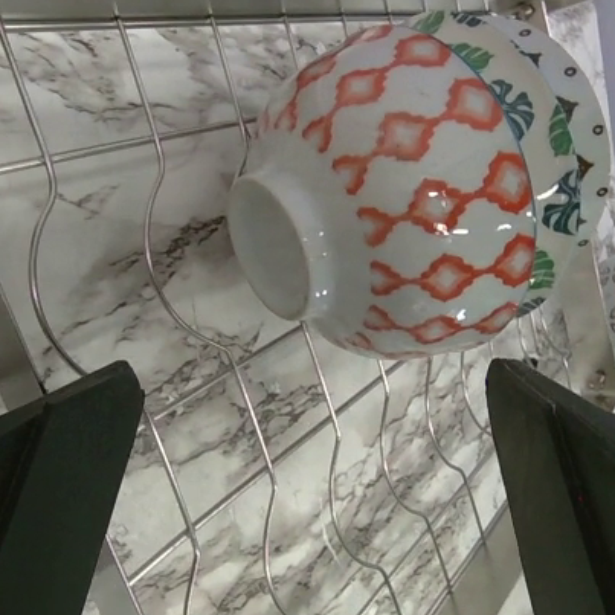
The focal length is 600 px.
Question: fingertips to the leaf-print bowl at pixel <534, 113> under 20 centimeters?
Answer: yes

